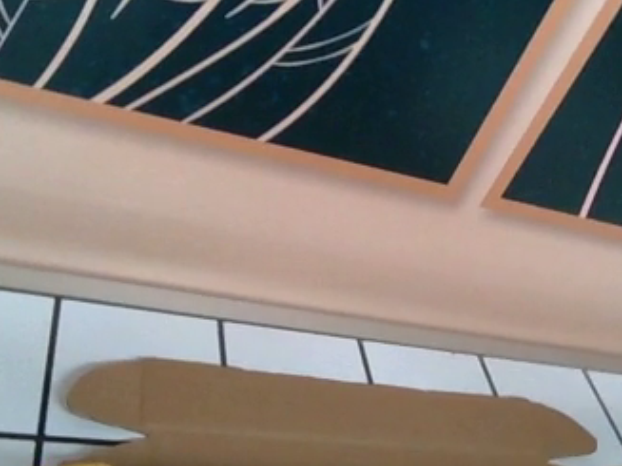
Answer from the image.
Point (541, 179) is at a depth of 510 mm.
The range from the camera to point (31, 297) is 449 mm.
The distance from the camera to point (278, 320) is 510 mm.
